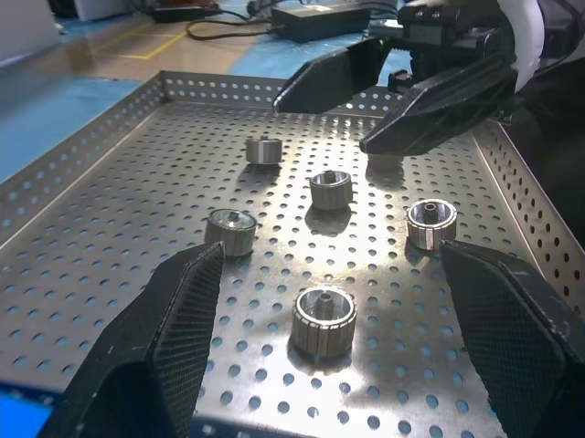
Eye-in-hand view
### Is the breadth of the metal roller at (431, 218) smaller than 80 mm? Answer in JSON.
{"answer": true}

